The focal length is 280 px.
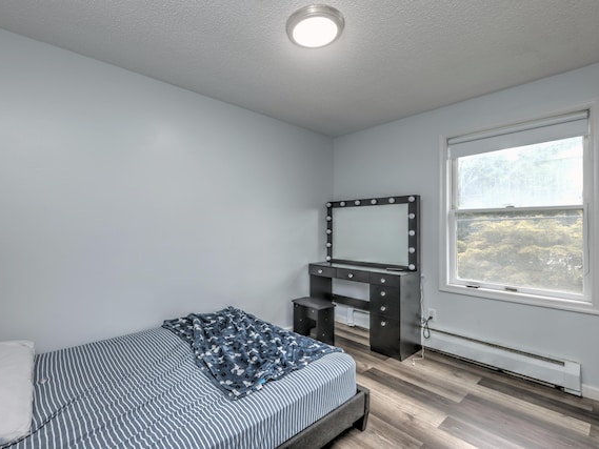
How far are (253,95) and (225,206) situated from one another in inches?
44.6

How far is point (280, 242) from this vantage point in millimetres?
3423

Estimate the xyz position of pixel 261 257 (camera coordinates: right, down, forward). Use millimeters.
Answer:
(-435, 375, 3228)

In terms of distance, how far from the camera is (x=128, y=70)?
233cm

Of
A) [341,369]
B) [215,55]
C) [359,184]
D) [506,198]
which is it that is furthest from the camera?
[359,184]

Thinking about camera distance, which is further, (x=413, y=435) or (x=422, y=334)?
(x=422, y=334)

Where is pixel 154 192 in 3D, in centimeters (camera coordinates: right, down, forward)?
(-126, -27, 245)

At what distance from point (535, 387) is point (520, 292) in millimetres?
759

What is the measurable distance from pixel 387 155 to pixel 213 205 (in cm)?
216

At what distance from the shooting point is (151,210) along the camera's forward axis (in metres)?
2.43

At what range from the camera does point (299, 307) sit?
3.21 meters

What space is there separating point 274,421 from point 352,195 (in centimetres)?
297

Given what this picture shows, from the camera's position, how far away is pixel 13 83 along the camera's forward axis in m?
1.87

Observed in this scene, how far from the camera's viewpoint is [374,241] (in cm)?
350

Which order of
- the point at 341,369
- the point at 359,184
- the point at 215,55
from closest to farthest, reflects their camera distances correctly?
the point at 341,369 → the point at 215,55 → the point at 359,184

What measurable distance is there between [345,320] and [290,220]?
157 cm

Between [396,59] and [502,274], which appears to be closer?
[396,59]

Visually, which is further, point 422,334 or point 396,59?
point 422,334

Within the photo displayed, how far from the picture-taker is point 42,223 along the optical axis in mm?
1944

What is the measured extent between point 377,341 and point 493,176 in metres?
2.02

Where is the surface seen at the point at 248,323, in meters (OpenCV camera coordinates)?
(-0.43, 0.83, 2.38)

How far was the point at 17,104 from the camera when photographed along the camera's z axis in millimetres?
1879

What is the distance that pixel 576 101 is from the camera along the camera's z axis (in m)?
2.27
